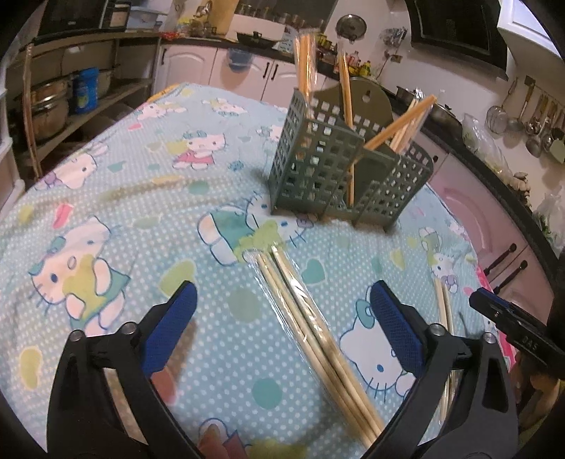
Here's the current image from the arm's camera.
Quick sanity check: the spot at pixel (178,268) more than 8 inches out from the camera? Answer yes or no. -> No
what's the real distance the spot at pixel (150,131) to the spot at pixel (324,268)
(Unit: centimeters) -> 32.1 centimeters
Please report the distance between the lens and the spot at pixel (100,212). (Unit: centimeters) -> 15.3 centimeters
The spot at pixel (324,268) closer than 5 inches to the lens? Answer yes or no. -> No
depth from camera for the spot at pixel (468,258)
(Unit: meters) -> 0.320 meters
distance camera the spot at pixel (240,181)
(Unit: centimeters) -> 25.1 centimeters
